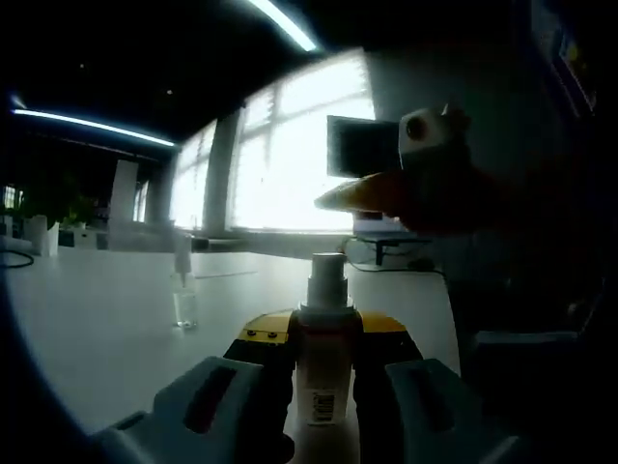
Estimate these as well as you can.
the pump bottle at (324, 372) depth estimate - 0.08 metres
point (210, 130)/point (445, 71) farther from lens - Point (210, 130)
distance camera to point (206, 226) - 2.48 metres
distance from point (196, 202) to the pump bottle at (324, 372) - 3.23 metres
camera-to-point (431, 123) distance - 0.17 metres
